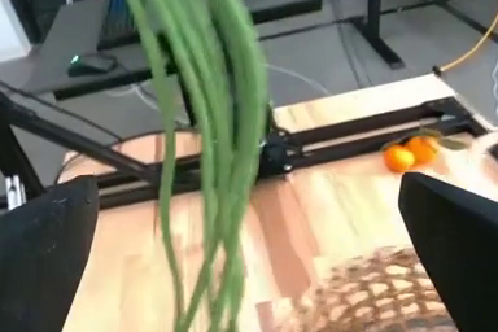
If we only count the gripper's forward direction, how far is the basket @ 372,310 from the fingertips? 20 centimeters.
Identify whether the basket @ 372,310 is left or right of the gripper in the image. Right.
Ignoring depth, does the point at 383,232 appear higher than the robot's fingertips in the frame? No.
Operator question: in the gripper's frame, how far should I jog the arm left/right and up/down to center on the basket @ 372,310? Right: 13 centimeters, down: 25 centimeters.
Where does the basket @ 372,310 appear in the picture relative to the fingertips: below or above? Below.
